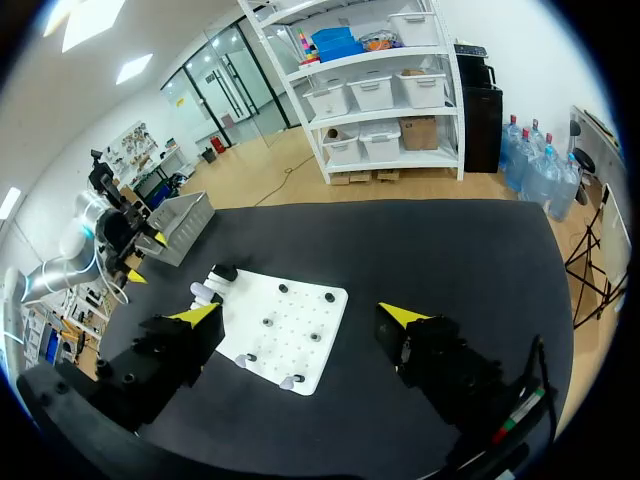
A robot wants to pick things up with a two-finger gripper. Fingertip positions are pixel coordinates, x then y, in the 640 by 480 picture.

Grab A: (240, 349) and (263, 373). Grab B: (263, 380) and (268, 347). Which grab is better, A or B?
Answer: A

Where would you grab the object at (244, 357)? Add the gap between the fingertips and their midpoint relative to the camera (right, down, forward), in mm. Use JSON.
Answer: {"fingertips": [[236, 367], [263, 354]], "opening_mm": 50, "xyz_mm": [-81, 182, 253]}

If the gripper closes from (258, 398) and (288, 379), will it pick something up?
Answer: No

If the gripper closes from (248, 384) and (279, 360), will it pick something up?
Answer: No

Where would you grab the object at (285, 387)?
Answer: [[285, 373], [306, 390]]

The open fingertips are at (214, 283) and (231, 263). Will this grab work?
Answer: Yes

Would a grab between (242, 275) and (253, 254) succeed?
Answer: No

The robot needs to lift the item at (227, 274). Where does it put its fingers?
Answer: [[214, 276], [242, 274]]

